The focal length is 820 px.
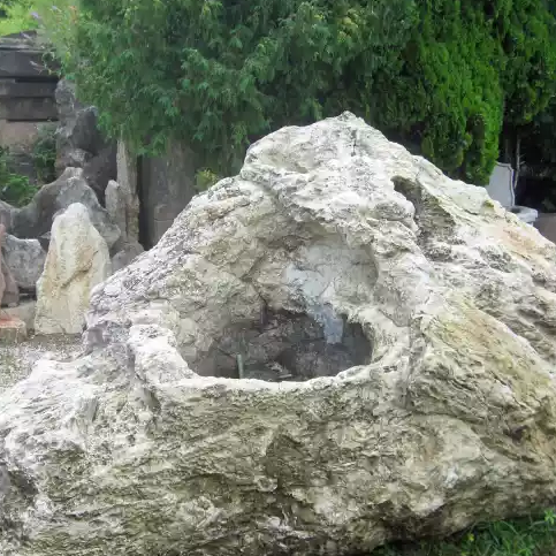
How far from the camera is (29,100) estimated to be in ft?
38.8

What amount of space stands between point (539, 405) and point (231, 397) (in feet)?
3.18

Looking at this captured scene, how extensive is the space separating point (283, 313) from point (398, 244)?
25.6 inches

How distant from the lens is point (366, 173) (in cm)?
310

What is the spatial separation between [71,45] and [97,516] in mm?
7169

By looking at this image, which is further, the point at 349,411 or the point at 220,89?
the point at 220,89

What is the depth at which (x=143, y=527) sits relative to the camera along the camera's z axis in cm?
240

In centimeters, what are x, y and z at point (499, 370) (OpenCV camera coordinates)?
(68, 28, 252)

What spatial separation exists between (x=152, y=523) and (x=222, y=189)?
1.36m

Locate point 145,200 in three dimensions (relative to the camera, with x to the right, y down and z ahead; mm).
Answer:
(-1403, -816, 8711)

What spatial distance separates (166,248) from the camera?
314 cm

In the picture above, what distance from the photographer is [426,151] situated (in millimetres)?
7206

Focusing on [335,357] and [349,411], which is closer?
[349,411]

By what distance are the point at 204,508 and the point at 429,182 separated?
65.8 inches

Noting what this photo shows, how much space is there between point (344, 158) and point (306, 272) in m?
0.47

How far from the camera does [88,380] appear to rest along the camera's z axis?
2749 millimetres

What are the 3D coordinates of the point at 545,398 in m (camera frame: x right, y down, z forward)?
(0.84, 0.38, 2.57)

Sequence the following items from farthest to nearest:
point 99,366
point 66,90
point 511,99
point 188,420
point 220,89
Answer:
point 66,90, point 511,99, point 220,89, point 99,366, point 188,420

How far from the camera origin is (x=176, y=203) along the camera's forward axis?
7990 millimetres

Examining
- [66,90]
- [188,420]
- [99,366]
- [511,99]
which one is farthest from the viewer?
[66,90]

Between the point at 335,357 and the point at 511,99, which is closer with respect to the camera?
the point at 335,357

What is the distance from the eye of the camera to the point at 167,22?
6.23m

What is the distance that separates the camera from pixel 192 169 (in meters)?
7.39
